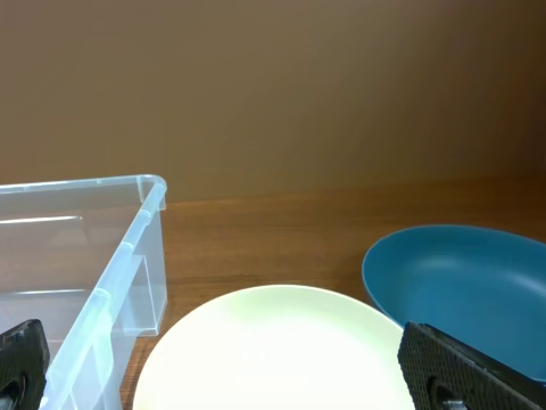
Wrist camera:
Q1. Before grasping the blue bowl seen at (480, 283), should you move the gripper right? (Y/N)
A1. Y

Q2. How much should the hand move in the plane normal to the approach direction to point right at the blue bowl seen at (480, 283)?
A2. Go 25.5 centimetres to the right and 16.2 centimetres down.

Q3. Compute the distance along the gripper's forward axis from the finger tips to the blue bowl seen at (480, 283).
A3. Roughly 24.2 centimetres ahead of the tips.

